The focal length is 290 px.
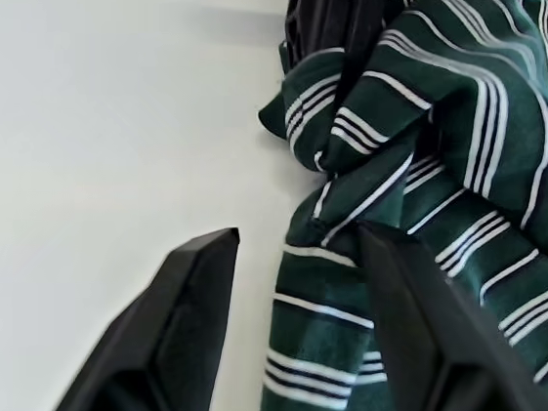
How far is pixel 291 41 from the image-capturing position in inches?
4.55

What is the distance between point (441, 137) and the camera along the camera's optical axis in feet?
0.356

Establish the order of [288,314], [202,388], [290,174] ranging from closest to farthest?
1. [202,388]
2. [288,314]
3. [290,174]

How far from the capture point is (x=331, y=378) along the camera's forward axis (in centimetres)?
8.9

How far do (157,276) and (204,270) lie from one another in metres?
0.010

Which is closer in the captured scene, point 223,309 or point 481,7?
point 223,309

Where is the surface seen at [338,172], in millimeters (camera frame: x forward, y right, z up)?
(103, 23, 11)

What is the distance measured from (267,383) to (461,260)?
0.259ft

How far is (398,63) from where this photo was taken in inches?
3.93

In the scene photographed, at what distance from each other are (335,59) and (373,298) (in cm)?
7.8

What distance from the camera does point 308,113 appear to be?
0.104 meters

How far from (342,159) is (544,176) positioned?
67mm

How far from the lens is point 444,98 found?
9.8cm

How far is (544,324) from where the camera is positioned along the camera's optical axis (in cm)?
9.5

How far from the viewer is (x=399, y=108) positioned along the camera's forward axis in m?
0.097

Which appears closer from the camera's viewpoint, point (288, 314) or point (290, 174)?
point (288, 314)

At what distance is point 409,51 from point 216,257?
92 mm

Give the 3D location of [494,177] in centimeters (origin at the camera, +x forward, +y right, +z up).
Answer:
(10.2, 7.6, 1.0)

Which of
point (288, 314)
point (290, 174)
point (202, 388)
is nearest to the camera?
point (202, 388)

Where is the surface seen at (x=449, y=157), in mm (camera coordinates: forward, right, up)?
(108, 63, 17)

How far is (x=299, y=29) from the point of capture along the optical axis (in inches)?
4.32

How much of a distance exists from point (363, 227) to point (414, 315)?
1.40 inches
